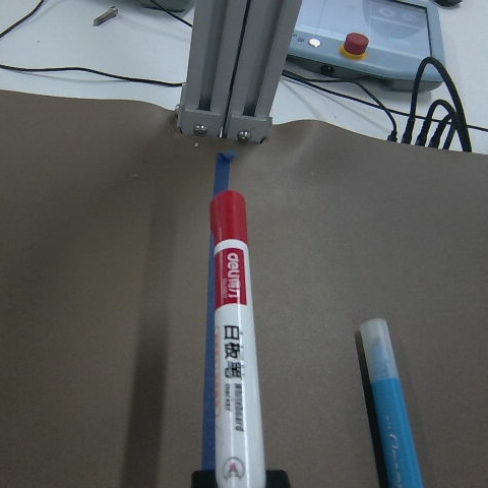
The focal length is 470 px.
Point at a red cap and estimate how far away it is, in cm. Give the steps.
Location: (228, 212)
Edge pixels: (210, 216), (245, 216)
Span in the image = 245 − 210 = 35 px
Real span ≈ 1.6 cm
Distance from the camera = focal length × real span / span in the image = 470 × 1.6 / 35 = 21.5 cm
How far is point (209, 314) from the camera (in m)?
0.27
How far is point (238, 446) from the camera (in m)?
0.14
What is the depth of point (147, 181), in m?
0.33
